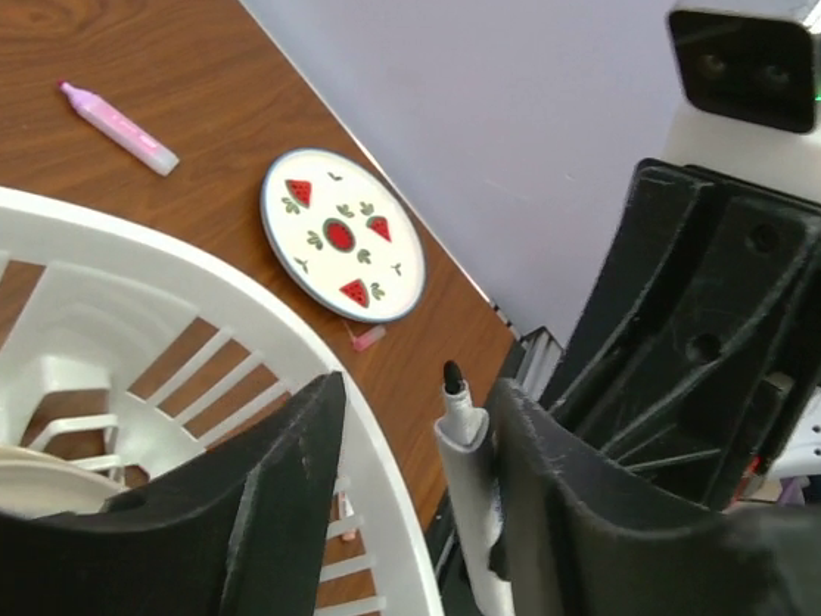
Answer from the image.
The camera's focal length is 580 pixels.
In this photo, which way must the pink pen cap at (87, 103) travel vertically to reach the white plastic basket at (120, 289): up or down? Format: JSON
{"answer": "down"}

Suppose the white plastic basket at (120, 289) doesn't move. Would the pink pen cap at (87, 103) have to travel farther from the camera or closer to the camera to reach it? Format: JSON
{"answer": "closer"}

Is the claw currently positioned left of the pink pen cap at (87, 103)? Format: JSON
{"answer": false}

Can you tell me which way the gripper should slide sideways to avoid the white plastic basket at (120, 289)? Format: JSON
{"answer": "right"}

